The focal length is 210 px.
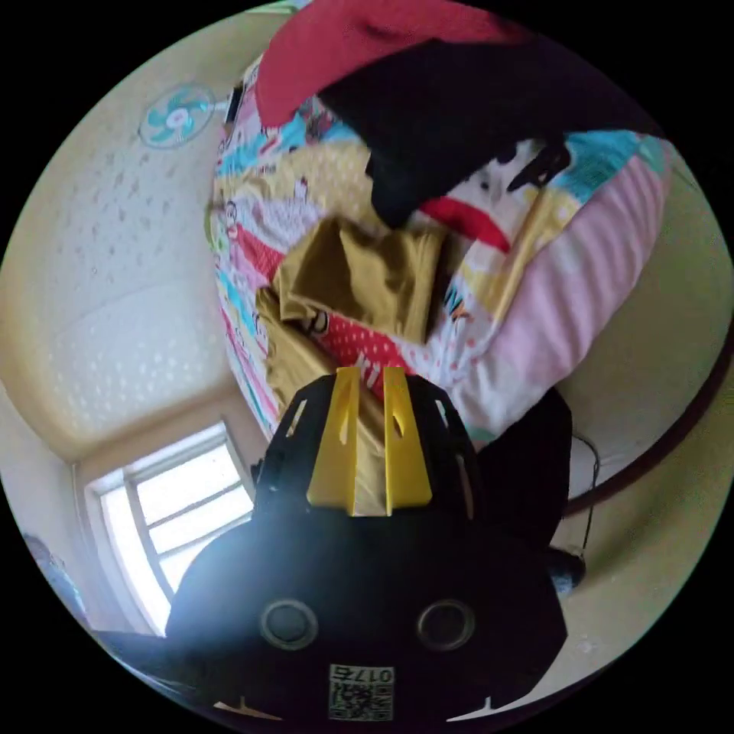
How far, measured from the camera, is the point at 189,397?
171.9 centimetres

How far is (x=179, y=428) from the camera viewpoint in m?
1.66

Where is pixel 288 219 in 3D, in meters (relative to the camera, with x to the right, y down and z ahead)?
(-0.154, -0.318, 0.355)

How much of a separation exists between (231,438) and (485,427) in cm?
227.6

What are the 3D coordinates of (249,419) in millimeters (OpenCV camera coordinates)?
(-1200, 463, 2035)

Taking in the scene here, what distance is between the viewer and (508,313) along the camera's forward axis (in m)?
0.15

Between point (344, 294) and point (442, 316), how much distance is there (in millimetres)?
145

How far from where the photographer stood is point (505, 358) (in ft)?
0.55

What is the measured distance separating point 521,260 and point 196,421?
8.342ft

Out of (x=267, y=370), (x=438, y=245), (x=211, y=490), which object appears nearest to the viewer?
(x=438, y=245)

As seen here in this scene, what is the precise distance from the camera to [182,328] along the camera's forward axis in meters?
1.29

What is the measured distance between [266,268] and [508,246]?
57.6cm

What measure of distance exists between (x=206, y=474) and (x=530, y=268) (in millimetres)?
2629

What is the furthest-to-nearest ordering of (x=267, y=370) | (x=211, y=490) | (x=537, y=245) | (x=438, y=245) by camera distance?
(x=211, y=490)
(x=267, y=370)
(x=438, y=245)
(x=537, y=245)

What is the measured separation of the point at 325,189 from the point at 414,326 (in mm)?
271

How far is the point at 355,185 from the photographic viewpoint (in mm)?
222

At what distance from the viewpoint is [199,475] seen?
5.540 feet

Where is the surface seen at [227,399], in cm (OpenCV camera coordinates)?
(-148.2, 26.4, 204.2)

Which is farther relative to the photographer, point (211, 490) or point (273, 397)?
point (211, 490)

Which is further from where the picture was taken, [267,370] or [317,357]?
[267,370]

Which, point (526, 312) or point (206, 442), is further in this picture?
point (206, 442)

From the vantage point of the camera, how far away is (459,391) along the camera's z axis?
213mm

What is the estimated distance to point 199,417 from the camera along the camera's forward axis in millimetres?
1816
